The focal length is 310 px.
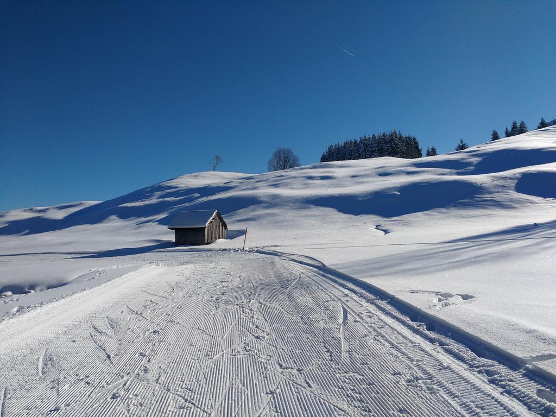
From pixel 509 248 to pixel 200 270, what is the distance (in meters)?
10.8

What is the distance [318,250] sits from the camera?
59.1ft

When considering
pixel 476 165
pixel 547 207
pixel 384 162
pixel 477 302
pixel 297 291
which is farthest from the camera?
pixel 384 162

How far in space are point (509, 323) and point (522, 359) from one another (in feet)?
3.59

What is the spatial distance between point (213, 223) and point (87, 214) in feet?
187

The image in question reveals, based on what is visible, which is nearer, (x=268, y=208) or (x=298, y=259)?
(x=298, y=259)

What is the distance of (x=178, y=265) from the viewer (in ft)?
49.4

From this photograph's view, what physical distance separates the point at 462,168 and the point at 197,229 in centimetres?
4412

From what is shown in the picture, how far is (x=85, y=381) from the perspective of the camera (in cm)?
368

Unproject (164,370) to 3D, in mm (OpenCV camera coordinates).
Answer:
(-1413, 2007, 3906)

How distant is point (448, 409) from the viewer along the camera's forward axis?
2926mm

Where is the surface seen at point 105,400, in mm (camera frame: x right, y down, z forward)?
(-1807, 2011, 3295)

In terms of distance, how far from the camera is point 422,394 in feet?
10.5

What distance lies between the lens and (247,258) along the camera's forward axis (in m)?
16.7

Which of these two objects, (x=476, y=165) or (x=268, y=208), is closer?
(x=268, y=208)

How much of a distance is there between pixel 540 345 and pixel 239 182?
213 feet

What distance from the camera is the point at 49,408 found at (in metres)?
3.20

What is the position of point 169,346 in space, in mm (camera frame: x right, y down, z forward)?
(-1611, 2045, 4652)

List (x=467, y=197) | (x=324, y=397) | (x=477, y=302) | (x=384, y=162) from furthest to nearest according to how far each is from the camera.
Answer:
1. (x=384, y=162)
2. (x=467, y=197)
3. (x=477, y=302)
4. (x=324, y=397)

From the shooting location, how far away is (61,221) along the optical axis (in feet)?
241

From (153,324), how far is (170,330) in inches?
20.9

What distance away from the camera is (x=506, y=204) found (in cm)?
3216

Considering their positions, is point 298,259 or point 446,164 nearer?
point 298,259
